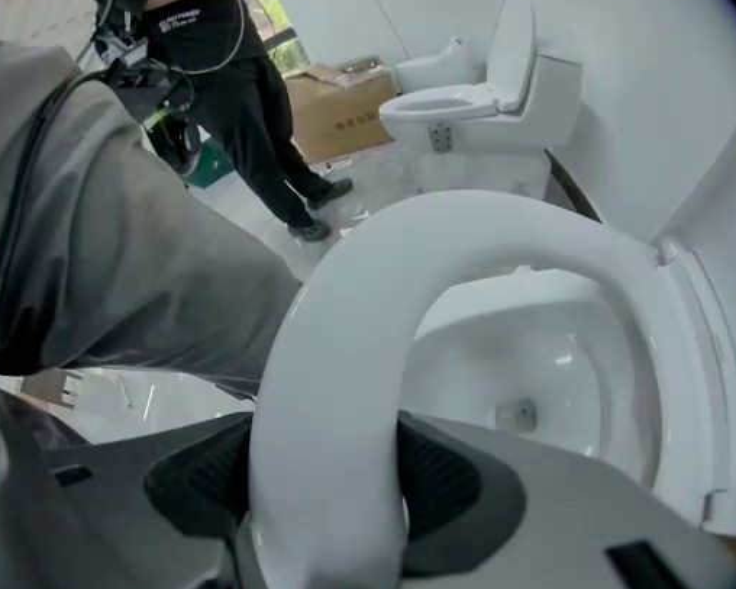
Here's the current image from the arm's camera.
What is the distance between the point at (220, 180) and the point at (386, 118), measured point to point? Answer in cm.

Around 232.8 cm

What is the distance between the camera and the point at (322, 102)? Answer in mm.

Around 1131 mm

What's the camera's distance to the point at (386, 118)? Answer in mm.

Around 700 mm

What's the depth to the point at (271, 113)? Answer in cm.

Around 70.5 cm

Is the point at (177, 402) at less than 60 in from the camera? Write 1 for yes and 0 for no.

1

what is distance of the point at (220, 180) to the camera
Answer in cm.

Around 204.7 cm

